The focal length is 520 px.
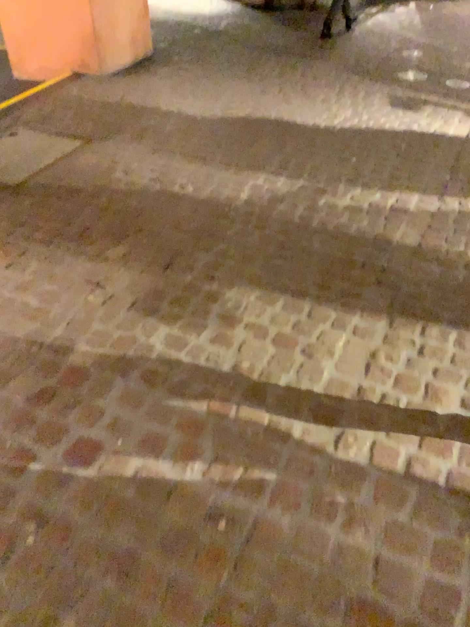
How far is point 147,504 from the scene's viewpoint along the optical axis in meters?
1.38

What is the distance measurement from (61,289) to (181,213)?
32.3 inches

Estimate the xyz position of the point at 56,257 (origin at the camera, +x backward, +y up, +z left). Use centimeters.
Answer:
(-234, 22, 79)

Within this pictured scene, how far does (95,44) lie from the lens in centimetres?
457

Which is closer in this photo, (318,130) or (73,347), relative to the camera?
(73,347)

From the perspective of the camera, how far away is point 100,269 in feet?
7.45

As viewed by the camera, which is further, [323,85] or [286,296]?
[323,85]

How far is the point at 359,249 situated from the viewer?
248 cm

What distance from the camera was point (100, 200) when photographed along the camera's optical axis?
9.17ft

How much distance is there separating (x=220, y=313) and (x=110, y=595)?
1103 mm

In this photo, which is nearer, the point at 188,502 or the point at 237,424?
the point at 188,502

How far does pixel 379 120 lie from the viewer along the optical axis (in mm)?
4109

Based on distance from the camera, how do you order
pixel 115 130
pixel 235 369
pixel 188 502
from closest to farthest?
pixel 188 502 → pixel 235 369 → pixel 115 130

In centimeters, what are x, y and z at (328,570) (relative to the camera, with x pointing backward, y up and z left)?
(-126, -63, -23)

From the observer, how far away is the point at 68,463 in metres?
1.47

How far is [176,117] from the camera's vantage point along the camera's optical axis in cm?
394

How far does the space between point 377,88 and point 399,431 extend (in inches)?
164

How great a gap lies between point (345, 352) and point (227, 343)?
0.43m

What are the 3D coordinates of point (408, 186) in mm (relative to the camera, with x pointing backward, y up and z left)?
(-3088, 711, -1031)

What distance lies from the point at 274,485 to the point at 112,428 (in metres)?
0.51

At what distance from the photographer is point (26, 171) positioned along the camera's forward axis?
3096mm

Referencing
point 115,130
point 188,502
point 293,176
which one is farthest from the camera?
point 115,130

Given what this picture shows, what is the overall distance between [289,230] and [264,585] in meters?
1.73
